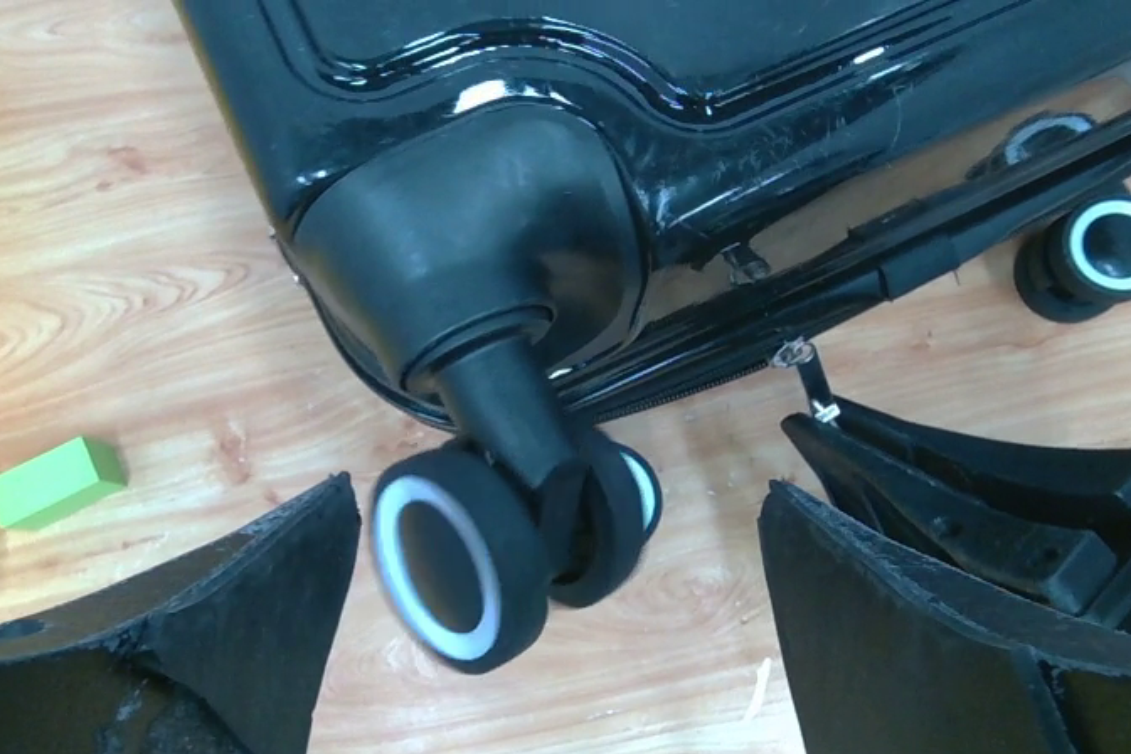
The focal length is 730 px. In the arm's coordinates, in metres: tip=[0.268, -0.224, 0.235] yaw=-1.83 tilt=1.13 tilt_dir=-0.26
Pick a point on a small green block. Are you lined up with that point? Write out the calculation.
Small green block: at (39, 492)
Spot straight below the gripper: (558, 499)
Gap right in the picture ≈ -0.246 m
Gap up in the picture ≈ 0.024 m
Picture right, in the arm's axes = (cos(yaw), sin(yaw)) = (cos(-1.83), sin(-1.83)) = (-0.256, -0.967)
Picture up, in the arm's axes = (-sin(yaw), cos(yaw)) = (0.967, -0.256)
Move = gap right × picture right + gap up × picture up = -0.246 × (-0.256, -0.967) + 0.024 × (0.967, -0.256) = (0.086, 0.232) m
Target = tip + move = (0.268, -0.224) + (0.086, 0.232) = (0.354, 0.008) m
Distance to move = √(0.086² + 0.232²) = 0.247 m
Lined up (within 0.02 m)? 0.247 ≥ 0.02, so no
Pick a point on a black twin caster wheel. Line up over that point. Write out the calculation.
Black twin caster wheel: at (485, 551)
Spot straight below the gripper: (558, 499)
Gap right in the picture ≈ -0.015 m
Gap up in the picture ≈ -0.011 m
Picture right, in the arm's axes = (cos(yaw), sin(yaw)) = (cos(-1.83), sin(-1.83)) = (-0.256, -0.967)
Picture up, in the arm's axes = (-sin(yaw), cos(yaw)) = (0.967, -0.256)
Move = gap right × picture right + gap up × picture up = -0.015 × (-0.256, -0.967) + (-0.011) × (0.967, -0.256) = (-0.007, 0.017) m
Target = tip + move = (0.268, -0.224) + (-0.007, 0.017) = (0.261, -0.207) m
Distance to move = √((-0.007)² + 0.017²) = 0.018 m
Already lined up (within 0.02 m)? 0.018 < 0.02, so yes
